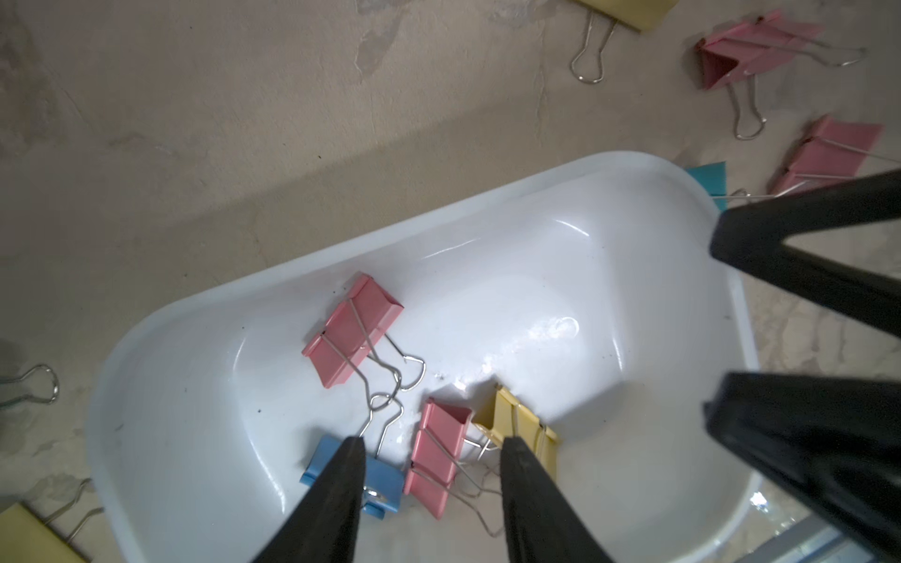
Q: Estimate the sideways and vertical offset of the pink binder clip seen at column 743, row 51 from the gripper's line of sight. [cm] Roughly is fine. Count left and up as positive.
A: [-17, 11]
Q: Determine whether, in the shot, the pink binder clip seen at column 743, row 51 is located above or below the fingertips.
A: above
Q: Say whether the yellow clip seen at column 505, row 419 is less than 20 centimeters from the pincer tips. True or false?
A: true
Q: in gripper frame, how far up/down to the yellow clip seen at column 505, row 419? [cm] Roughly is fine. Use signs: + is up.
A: -6
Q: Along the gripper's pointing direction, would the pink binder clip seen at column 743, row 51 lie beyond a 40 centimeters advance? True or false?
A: false
